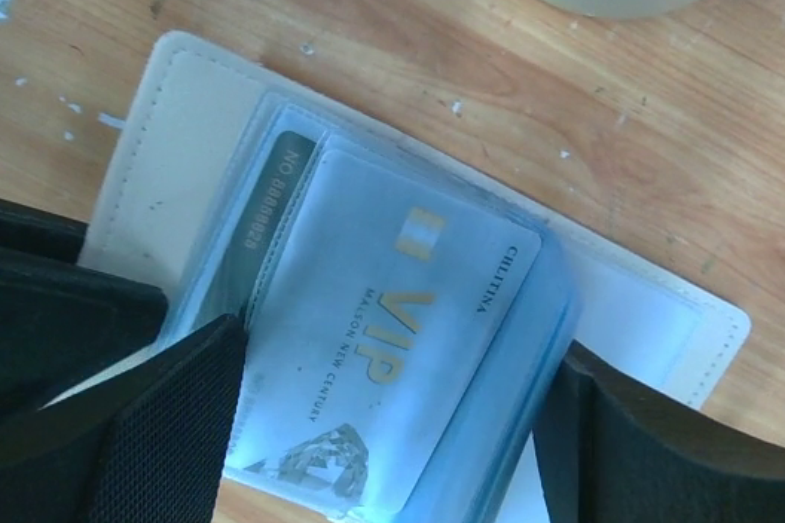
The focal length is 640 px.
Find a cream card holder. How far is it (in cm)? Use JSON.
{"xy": [296, 217], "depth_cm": 13.6}
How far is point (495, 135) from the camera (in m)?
0.160
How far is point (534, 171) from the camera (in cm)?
16.1
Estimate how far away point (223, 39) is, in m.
0.160
